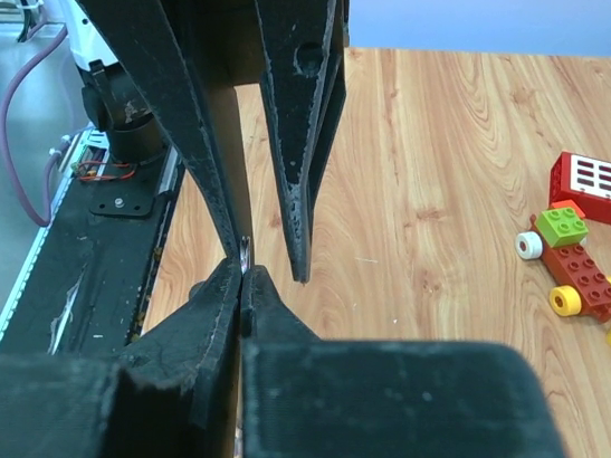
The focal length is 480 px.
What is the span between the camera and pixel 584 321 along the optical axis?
0.475 meters

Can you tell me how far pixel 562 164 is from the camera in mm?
554

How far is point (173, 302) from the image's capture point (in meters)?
0.461

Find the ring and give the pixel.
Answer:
[245,248]

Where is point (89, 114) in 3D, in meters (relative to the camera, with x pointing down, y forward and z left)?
(-0.119, 0.477, 0.225)

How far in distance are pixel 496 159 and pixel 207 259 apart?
0.369 m

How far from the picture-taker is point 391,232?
1.727ft

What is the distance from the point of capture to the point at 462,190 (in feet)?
1.860

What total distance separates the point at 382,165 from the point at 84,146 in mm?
371

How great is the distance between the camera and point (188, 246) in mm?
502

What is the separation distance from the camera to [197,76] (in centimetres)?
12.4

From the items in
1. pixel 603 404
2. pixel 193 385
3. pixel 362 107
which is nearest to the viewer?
pixel 193 385

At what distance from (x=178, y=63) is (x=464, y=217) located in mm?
472

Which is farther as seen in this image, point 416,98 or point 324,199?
point 416,98

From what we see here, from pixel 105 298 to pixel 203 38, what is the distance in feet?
1.257

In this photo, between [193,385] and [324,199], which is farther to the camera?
[324,199]

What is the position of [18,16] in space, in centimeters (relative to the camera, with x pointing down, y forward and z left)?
(-36.0, 75.4, 48.5)

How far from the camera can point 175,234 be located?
510 mm
